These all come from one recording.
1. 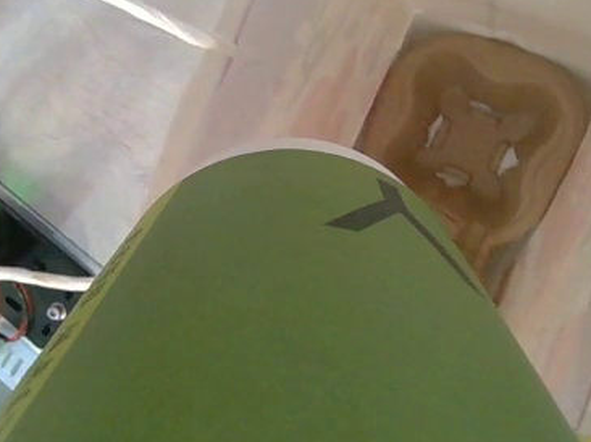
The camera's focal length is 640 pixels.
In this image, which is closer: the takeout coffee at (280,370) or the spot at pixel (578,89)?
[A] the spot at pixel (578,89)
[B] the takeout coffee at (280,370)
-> [B] the takeout coffee at (280,370)
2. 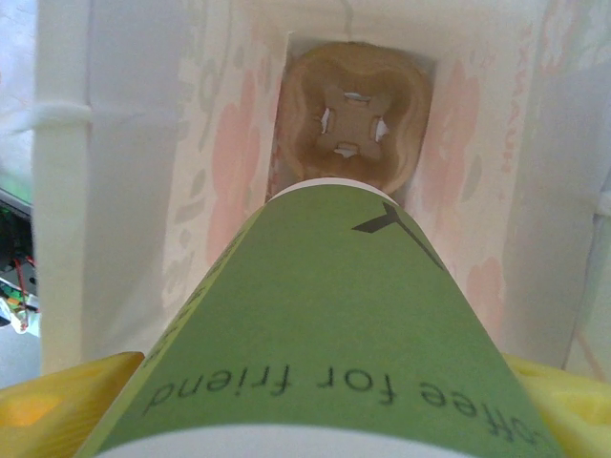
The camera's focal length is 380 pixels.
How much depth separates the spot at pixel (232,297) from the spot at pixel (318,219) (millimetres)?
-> 21 mm
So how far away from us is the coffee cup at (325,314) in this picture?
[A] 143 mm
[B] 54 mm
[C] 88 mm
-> [B] 54 mm
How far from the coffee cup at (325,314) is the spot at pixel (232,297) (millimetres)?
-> 18 mm
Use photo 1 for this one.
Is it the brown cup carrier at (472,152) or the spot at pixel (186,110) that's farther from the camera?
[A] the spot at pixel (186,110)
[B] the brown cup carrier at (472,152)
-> [B] the brown cup carrier at (472,152)
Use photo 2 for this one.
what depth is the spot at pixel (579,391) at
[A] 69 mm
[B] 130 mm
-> [A] 69 mm
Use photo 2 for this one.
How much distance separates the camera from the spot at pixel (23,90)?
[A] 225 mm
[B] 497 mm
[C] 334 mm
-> [C] 334 mm
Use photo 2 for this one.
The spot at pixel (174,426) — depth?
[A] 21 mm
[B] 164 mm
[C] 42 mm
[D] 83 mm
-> [C] 42 mm
